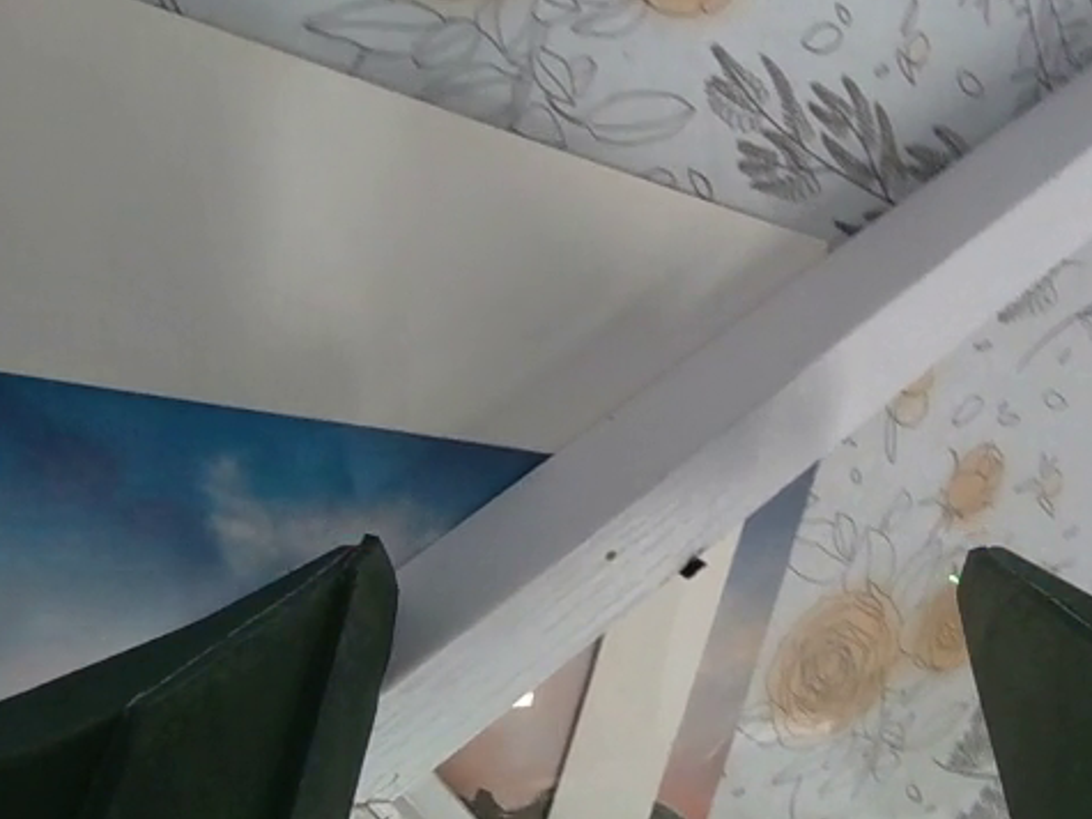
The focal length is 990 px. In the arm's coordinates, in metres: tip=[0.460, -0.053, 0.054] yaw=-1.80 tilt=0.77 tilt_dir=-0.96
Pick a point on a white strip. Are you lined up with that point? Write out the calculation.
White strip: pixel (642, 666)
Going straight down, the gripper lands at: (631, 525)
Offset right in the picture ≈ 0.014 m
Offset up in the picture ≈ -0.044 m
Picture right, in the arm's axes = (cos(yaw), sin(yaw)) = (cos(-1.80), sin(-1.80)) = (-0.227, -0.974)
Picture up, in the arm's axes = (-sin(yaw), cos(yaw)) = (0.974, -0.227)
Move = offset right × picture right + offset up × picture up = 0.014 × (-0.227, -0.974) + (-0.044) × (0.974, -0.227) = (-0.046, -0.004) m
Goal = tip + move = (0.460, -0.053) + (-0.046, -0.004) = (0.414, -0.057) m
Distance to move = √((-0.046)² + (-0.004)²) = 0.046 m
Lined up (within 0.02 m)? 0.046 ≥ 0.02, so no
